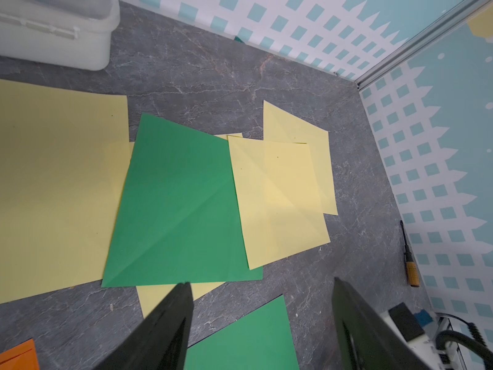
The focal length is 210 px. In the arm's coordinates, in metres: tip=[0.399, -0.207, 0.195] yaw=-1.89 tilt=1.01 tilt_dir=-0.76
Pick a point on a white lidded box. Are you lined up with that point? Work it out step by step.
White lidded box: at (40, 31)
Spot straight below the gripper: (170, 283)
Gap right in the image ≈ -0.150 m
Gap up in the image ≈ 0.189 m
Image right, in the arm's axes = (cos(yaw), sin(yaw)) = (cos(-1.89), sin(-1.89)) = (-0.314, -0.949)
Image up, in the arm's axes = (-sin(yaw), cos(yaw)) = (0.949, -0.314)
Move = gap right × image right + gap up × image up = -0.150 × (-0.314, -0.949) + 0.189 × (0.949, -0.314) = (0.226, 0.083) m
Target = tip + move = (0.399, -0.207) + (0.226, 0.083) = (0.625, -0.124) m
Distance to move = √(0.226² + 0.083²) = 0.241 m
Lined up (within 0.02 m)? 0.241 ≥ 0.02, so no
